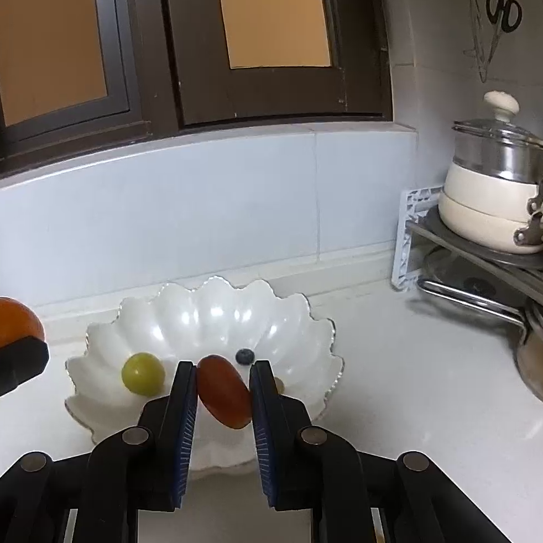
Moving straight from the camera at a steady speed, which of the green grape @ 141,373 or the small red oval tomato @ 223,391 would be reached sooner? The small red oval tomato.
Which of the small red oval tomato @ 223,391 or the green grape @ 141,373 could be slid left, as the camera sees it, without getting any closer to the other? The green grape.
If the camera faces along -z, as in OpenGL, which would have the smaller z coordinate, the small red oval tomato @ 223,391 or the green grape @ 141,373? The green grape.
